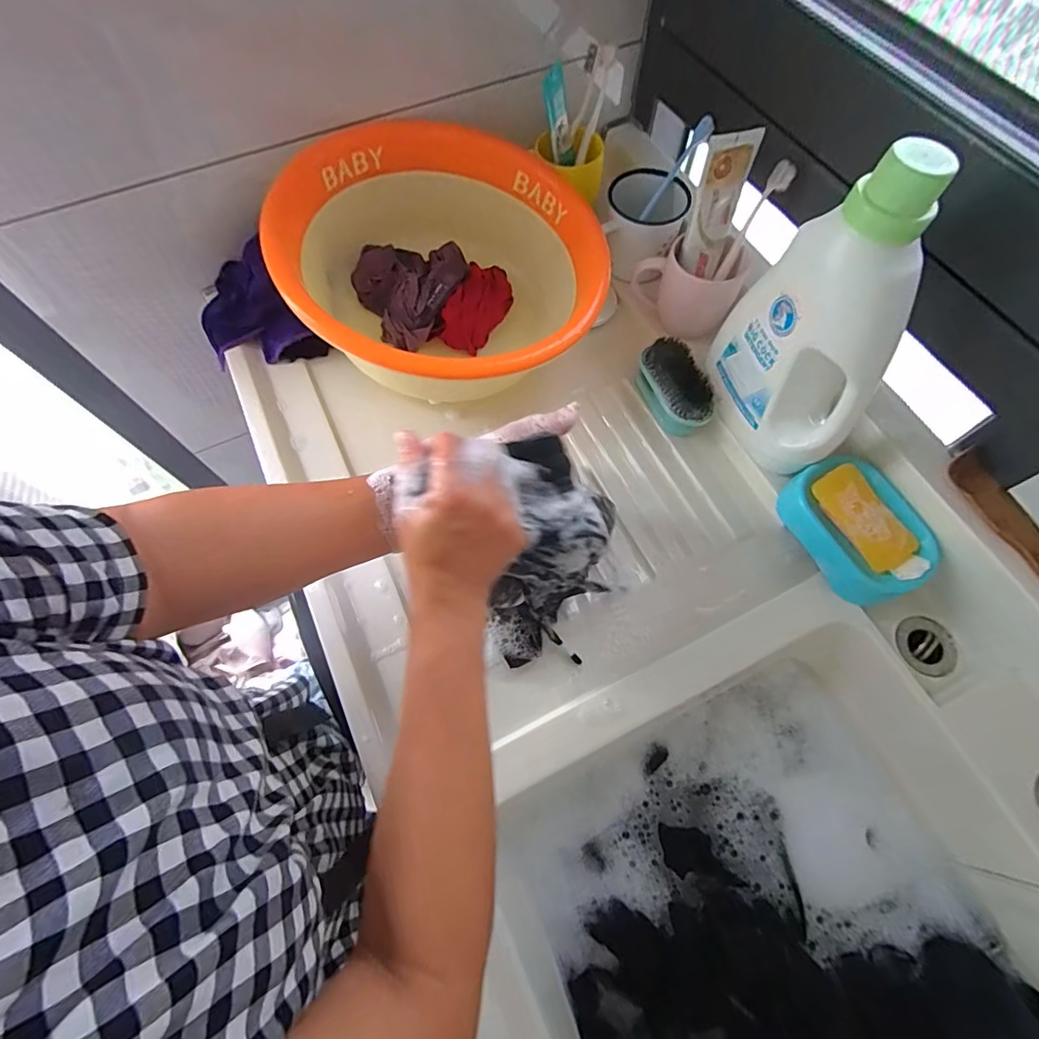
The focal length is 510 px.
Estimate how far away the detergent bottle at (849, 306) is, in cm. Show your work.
Edges: (944, 146), (743, 449)
Real span across the line of sight ~ 31.9 cm
Span in the image = sqrt((944 - 743)**2 + (449 - 146)**2) = 364 px
Depth = focal length * real span / span in the image = 510 * 31.9 / 364 = 44.7 cm
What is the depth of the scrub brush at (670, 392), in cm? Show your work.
Edges: (647, 346), (700, 428)
Real span across the line of sight ~ 11.3 cm
Span in the image = sqrt((700 - 647)**2 + (428 - 346)**2) = 98 px
Depth = focal length * real span / span in the image = 510 * 11.3 / 98 = 58.8 cm
